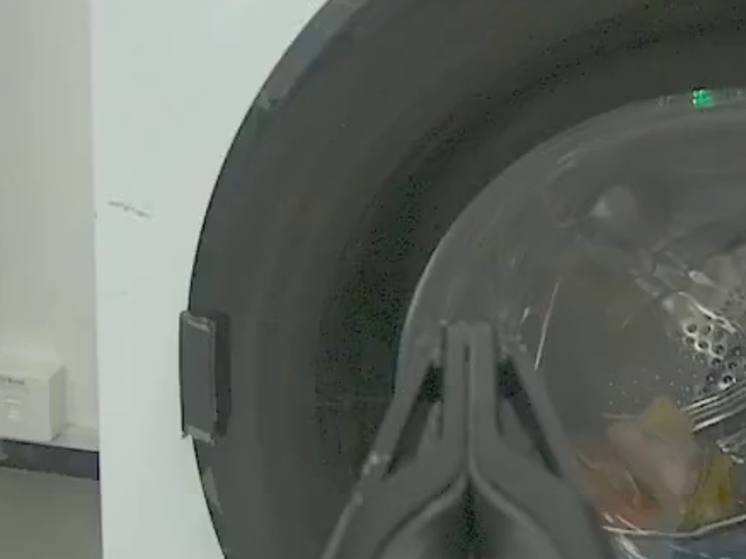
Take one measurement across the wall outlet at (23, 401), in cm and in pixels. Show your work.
True size: about 11.8 cm
Endpoints: (23, 351), (23, 440)
Size in the image = 440 - 351 = 89 px
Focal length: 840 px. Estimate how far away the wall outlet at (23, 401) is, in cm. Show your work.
Distance = focal length * true size / size in the image = 840 * 11.8 / 89 = 111.4 cm
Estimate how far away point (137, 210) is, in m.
0.40
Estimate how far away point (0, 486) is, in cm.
108.0
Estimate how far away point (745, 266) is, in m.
0.43
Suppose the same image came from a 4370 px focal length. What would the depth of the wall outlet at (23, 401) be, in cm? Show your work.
Distance = focal length * true size / size in the image = 4370 * 11.8 / 89 = 579.4 cm
